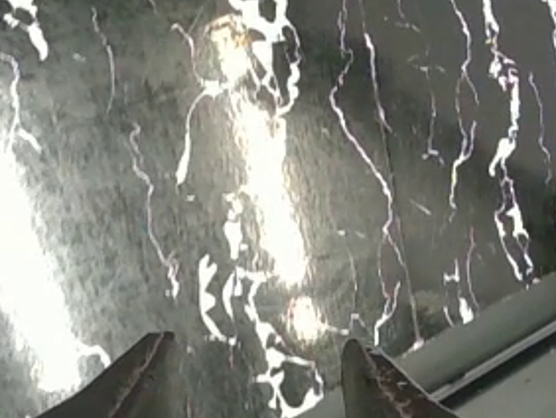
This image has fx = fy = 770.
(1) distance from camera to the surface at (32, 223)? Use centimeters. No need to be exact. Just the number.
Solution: 27
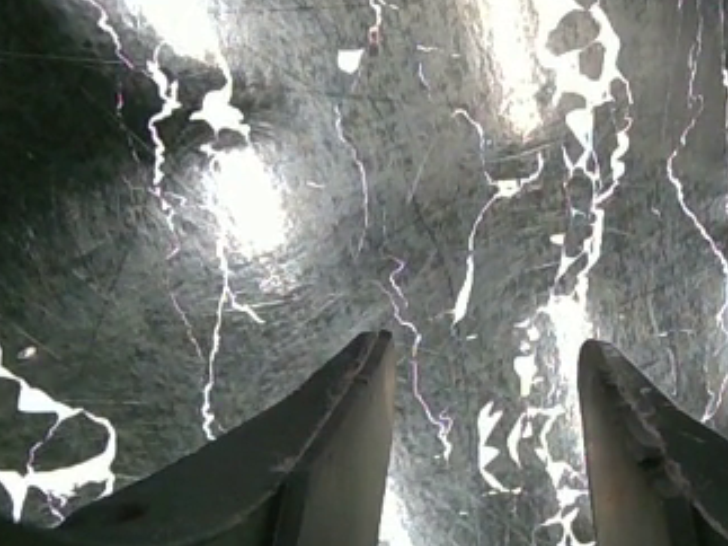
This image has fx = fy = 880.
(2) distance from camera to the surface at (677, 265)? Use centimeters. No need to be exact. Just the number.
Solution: 27
